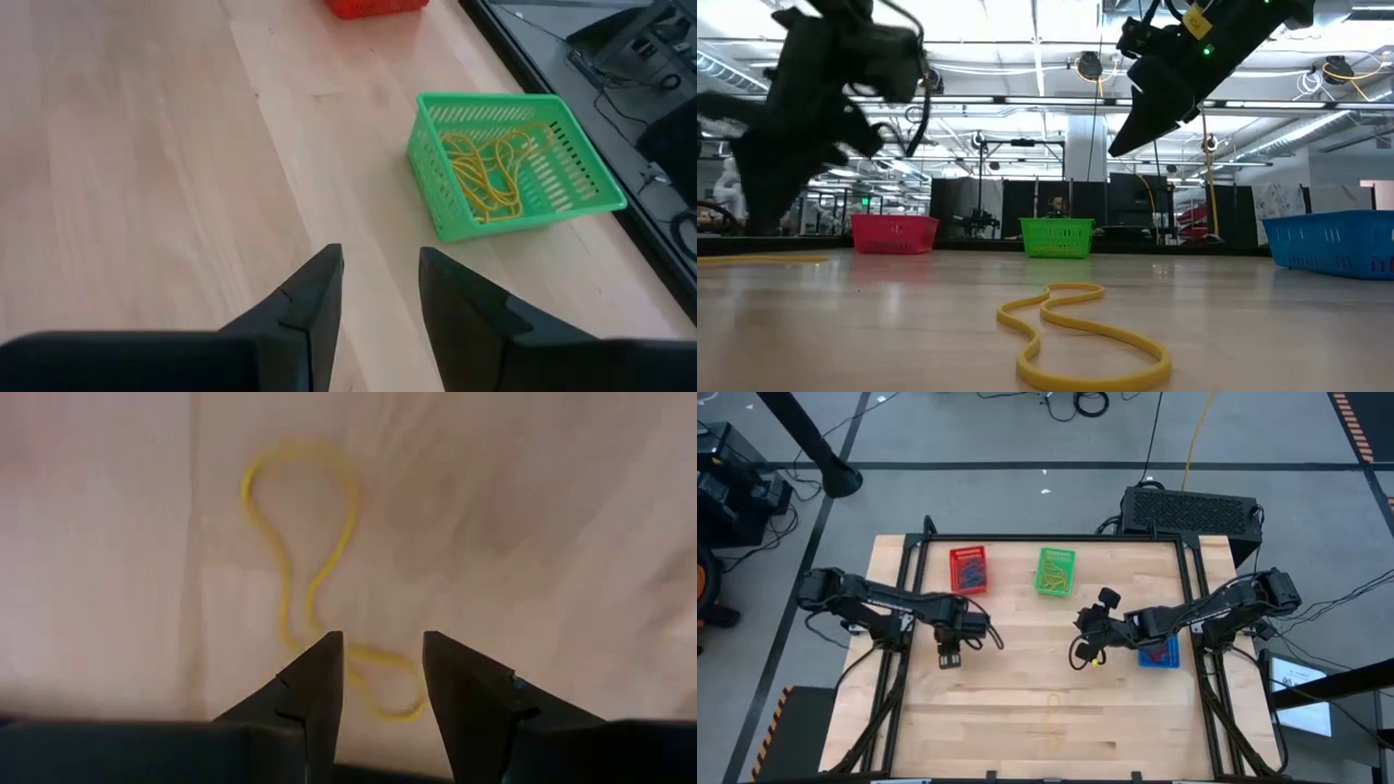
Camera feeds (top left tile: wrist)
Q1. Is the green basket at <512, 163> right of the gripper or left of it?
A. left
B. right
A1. B

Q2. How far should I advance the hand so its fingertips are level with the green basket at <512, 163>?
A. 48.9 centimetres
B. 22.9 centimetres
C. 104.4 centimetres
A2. B

